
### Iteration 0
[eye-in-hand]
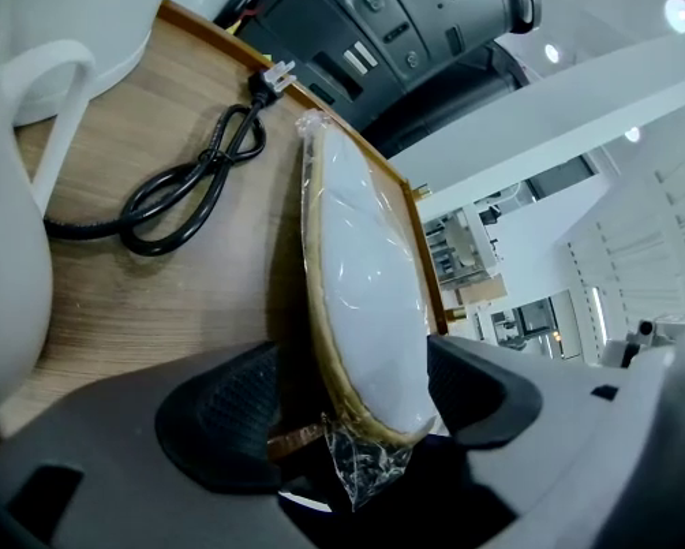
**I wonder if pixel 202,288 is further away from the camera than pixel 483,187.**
No.

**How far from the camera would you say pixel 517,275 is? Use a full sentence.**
Relative to the camera, pixel 517,275 sits at a depth of 129.6 inches.


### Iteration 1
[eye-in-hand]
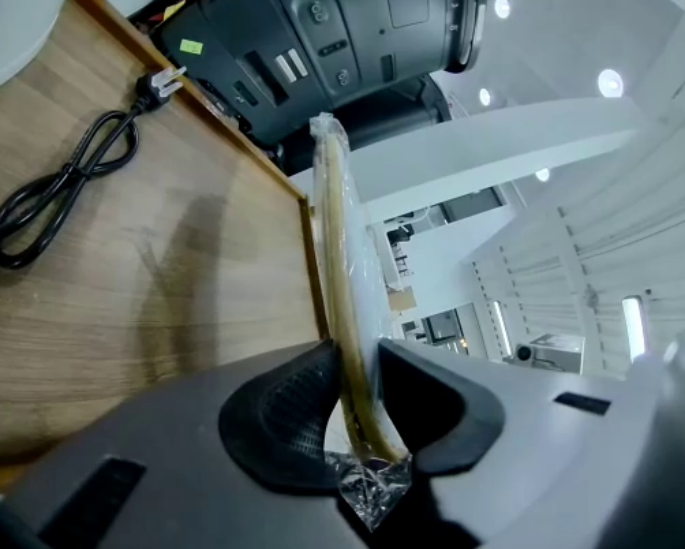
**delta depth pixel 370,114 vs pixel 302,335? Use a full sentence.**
The range offset of pixel 370,114 beyond pixel 302,335 is 20.7 inches.

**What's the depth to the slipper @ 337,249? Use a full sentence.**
The z-distance from the camera to the slipper @ 337,249 is 4.3 inches.

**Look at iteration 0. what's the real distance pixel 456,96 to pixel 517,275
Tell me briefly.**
Straight-line distance, pixel 456,96 to pixel 517,275: 159.7 inches.

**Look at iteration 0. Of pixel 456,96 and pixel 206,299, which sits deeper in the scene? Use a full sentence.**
Measured from the camera, the farther of pixel 456,96 and pixel 206,299 is pixel 456,96.

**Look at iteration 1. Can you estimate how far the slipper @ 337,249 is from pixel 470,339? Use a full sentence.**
The distance of pixel 470,339 from the slipper @ 337,249 is about 218.5 inches.

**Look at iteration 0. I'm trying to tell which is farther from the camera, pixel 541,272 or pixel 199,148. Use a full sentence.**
For pixel 541,272 versus pixel 199,148, the deeper object is pixel 541,272.

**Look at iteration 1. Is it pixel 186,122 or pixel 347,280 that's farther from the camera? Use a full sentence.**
Checking pixel 186,122 against pixel 347,280, the farther from the camera turns out to be pixel 186,122.

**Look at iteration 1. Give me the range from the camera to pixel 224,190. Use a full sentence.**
The estimated depth of pixel 224,190 from the camera is 7.9 inches.

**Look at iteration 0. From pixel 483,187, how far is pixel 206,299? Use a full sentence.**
Measured point to point, pixel 483,187 and pixel 206,299 are 32.8 inches apart.

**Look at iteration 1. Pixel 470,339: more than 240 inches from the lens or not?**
No.

